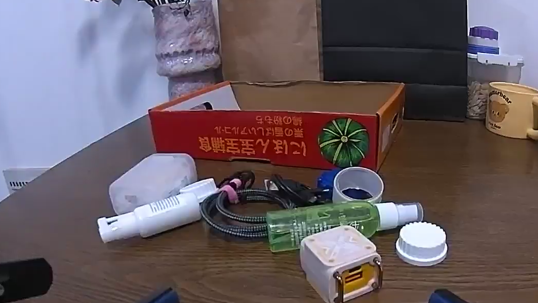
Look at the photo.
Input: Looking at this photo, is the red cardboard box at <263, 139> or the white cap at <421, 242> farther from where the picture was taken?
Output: The red cardboard box.
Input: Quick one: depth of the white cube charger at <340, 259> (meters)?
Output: 0.238 m.
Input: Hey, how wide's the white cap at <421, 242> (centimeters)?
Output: 4.0 cm.
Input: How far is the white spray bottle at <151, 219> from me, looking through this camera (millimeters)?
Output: 324 mm.
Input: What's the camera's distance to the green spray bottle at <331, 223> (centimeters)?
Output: 29.3 cm.
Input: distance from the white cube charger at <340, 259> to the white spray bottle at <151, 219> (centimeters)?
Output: 18.3 cm.
